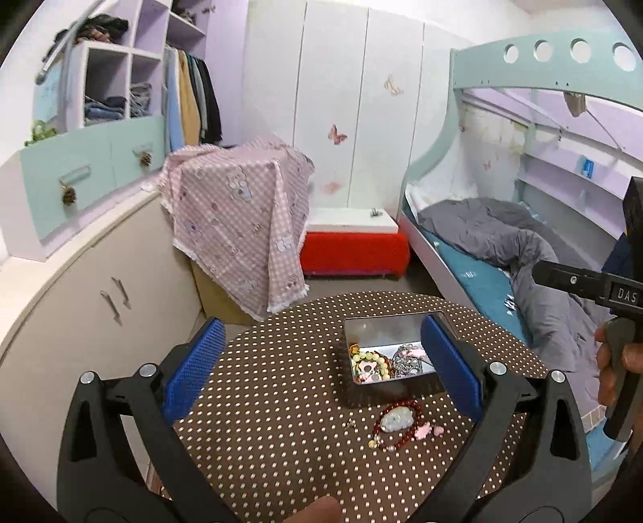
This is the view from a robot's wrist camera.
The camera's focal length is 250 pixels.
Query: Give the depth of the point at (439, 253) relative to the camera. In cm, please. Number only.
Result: 118.4
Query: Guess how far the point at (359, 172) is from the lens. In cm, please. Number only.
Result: 159.7
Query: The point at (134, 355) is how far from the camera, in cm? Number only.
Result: 57.3
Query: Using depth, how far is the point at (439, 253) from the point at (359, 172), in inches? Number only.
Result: 30.1
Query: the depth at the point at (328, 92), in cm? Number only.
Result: 132.2
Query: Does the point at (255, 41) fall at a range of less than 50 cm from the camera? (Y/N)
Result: N
